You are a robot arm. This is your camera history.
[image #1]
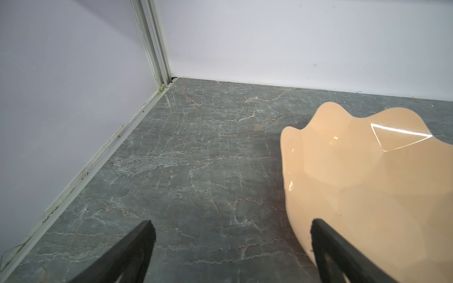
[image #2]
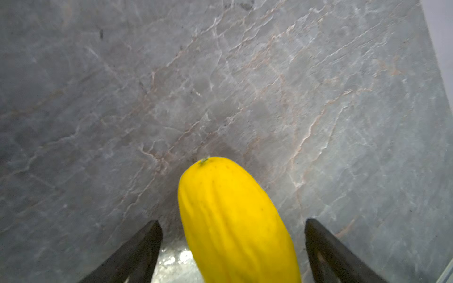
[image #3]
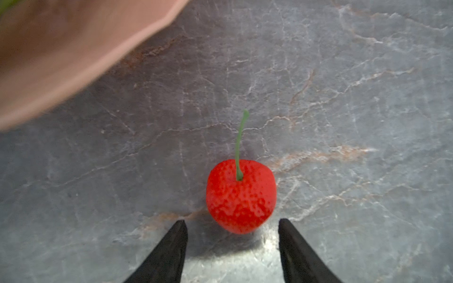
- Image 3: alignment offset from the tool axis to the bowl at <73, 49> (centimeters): left 9.8; up 9.0
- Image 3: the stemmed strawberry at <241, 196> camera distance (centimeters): 8.7
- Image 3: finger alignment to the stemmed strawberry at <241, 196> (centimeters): right 0.8; up 2.3
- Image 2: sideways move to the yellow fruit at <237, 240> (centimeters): right 0.5
